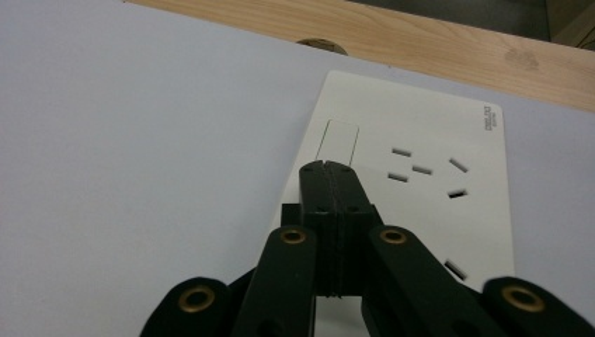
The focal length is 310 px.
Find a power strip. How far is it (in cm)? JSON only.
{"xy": [414, 183], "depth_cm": 12.0}
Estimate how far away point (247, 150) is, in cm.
15.8
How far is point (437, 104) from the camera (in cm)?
14.3
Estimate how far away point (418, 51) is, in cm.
23.6
